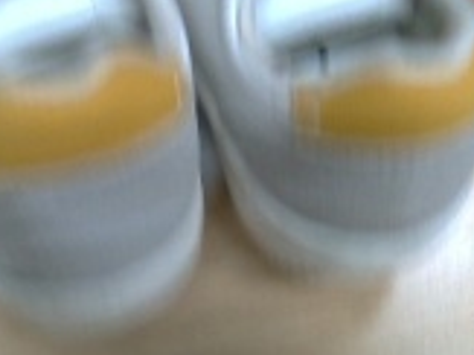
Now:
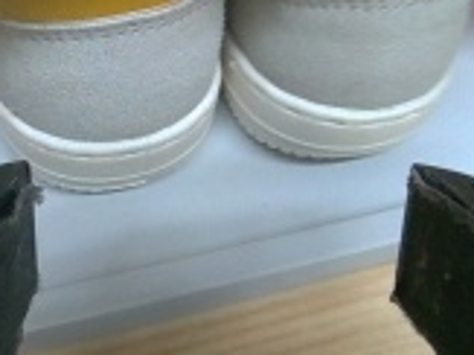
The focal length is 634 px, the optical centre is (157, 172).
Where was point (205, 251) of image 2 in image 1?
hidden
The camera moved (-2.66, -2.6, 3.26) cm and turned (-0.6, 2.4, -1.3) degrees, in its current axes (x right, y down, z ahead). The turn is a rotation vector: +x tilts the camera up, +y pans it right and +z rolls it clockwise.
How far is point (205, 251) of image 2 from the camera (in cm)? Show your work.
Same point in image 1: hidden, so can't triangulate
Depth by eye ≈ 15.7 cm
